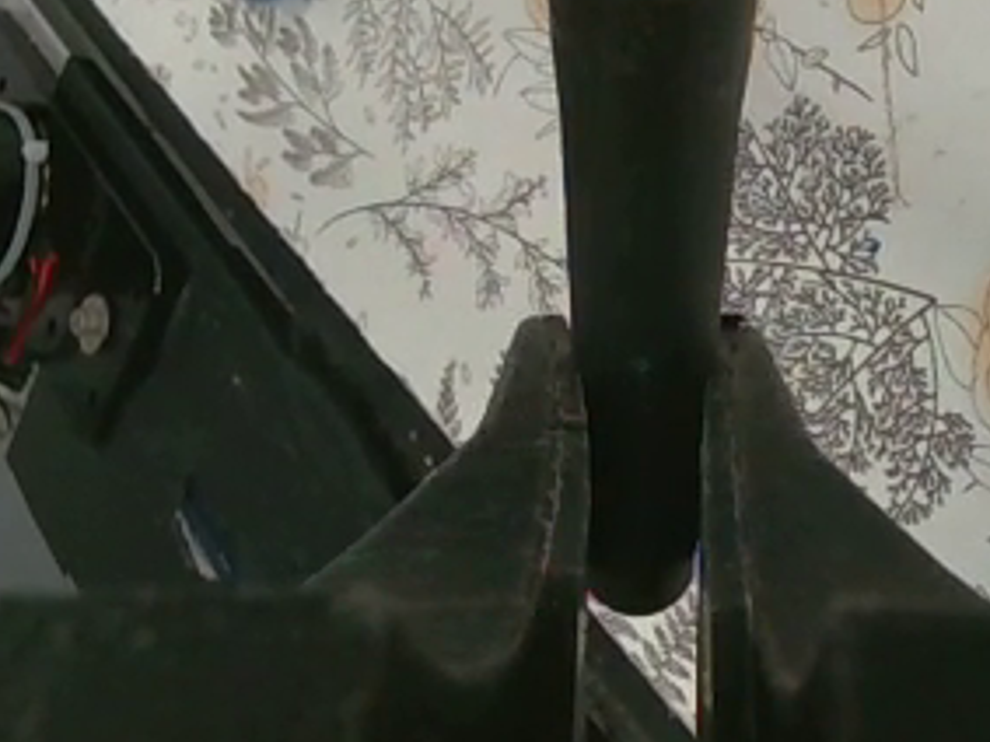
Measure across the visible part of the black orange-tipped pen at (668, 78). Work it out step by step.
True size ~ 1.4 cm
Edge pixels: (557, 78), (743, 78)
Size in pixels = 743 - 557 = 186 px
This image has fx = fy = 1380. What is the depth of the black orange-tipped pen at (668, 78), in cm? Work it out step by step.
Depth = focal length * true size / size in pixels = 1380 * 1.4 / 186 = 10.4 cm
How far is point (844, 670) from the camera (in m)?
0.04
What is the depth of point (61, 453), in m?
0.45
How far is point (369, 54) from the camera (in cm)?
36.6
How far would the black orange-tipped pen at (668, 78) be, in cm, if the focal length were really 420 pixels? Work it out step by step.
Depth = focal length * true size / size in pixels = 420 * 1.4 / 186 = 3.2 cm
